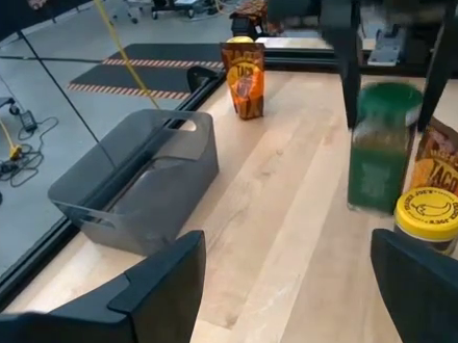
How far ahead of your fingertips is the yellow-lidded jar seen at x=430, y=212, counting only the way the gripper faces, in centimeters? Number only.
13.2
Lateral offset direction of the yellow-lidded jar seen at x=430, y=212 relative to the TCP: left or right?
right
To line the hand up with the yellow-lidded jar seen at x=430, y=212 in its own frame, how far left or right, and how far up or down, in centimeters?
right by 12.0 and down by 4.6
